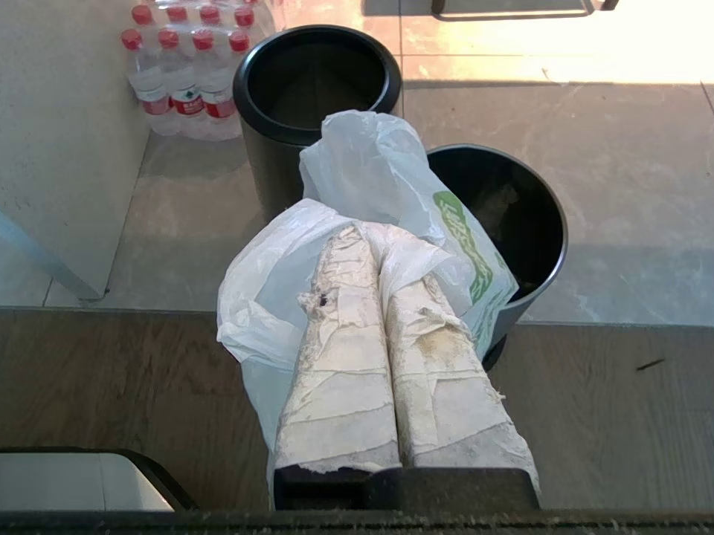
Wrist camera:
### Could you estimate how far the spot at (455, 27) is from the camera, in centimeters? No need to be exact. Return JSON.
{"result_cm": 111}

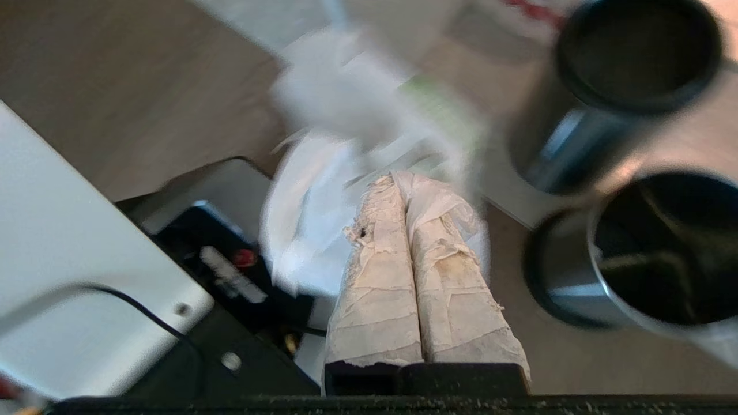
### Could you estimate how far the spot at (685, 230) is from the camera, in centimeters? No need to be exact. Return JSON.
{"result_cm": 51}

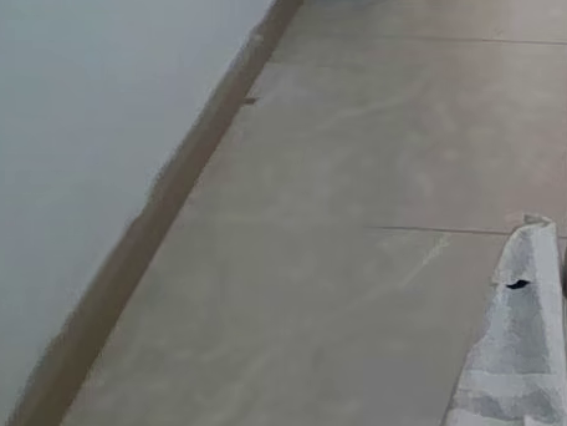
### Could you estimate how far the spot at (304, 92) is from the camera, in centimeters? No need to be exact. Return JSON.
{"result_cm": 157}

